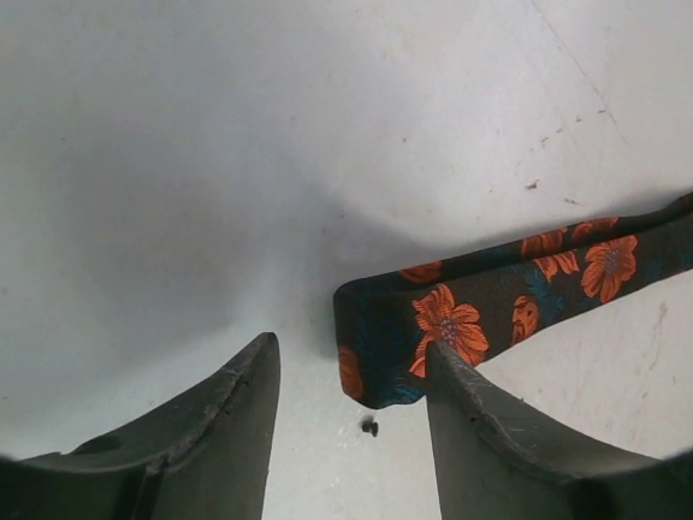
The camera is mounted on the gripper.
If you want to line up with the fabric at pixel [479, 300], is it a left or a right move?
Going by the photo, right.
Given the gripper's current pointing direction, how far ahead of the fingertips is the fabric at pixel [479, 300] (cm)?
Approximately 3.3 cm.
